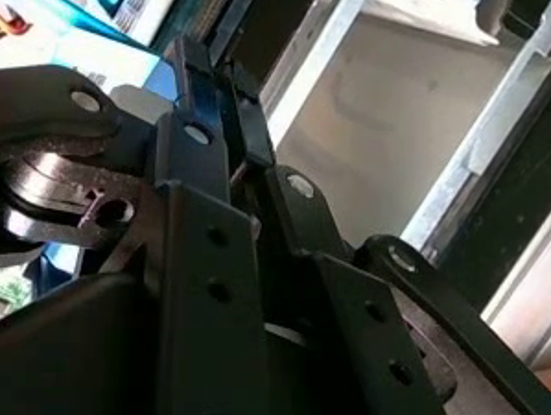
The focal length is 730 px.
Tell me how far into the scene the spot at pixel (10, 356) sits, measured from the camera. Measure in meters. Leave out the unit.
Answer: 0.071
Distance of the spot at pixel (214, 384) from the lens? Measure in meters. Leave out the unit.
Answer: 0.073
From the camera's point of view, is the spot at pixel (179, 71) more than 0.088 m away?
Answer: Yes.
distance from camera to the spot at pixel (59, 360)? Measure in meters. Leave out the unit.
Answer: 0.074
Let me check the distance from the spot at pixel (249, 310) to the spot at pixel (59, 360). Measure in meters. Leave out the unit.
Answer: 0.023
What distance separates the spot at pixel (179, 71) from the spot at pixel (214, 384)? Measure in meters. Leave out the unit.
Answer: 0.083
camera to the spot at pixel (89, 367) distance pls
Measure in meters. Leave out the unit.
Answer: 0.076
